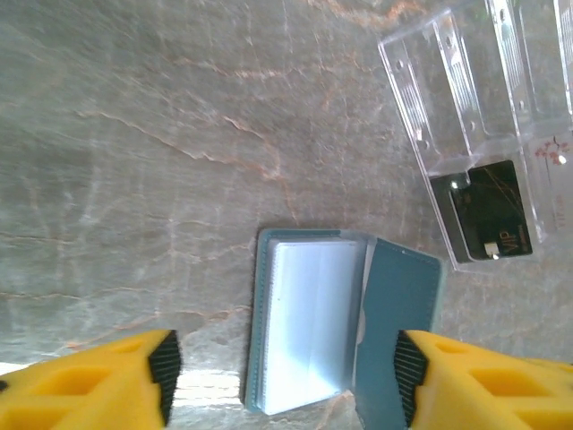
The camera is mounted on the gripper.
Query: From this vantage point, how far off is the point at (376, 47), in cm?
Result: ~22 centimetres
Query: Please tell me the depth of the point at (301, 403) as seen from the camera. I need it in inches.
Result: ~8 inches
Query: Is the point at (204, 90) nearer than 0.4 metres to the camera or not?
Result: yes
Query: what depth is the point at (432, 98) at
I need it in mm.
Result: ~247 millimetres
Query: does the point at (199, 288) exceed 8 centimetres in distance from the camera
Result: yes
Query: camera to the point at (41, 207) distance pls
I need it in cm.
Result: ~14 centimetres
